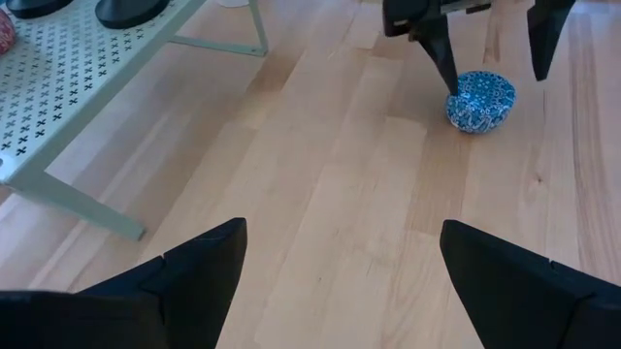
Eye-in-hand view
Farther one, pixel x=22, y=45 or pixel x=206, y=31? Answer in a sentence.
Comparing how far pixel x=22, y=45 and pixel x=206, y=31 are from the camera, the farther is pixel x=206, y=31.
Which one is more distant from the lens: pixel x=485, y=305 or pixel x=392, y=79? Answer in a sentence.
Between pixel x=485, y=305 and pixel x=392, y=79, the more distant from the lens is pixel x=392, y=79.
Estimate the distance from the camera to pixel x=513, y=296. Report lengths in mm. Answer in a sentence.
The z-distance from the camera to pixel x=513, y=296 is 73mm.
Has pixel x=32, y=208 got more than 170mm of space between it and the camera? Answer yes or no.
yes
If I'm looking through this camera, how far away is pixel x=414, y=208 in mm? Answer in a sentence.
The depth at pixel x=414, y=208 is 298mm.
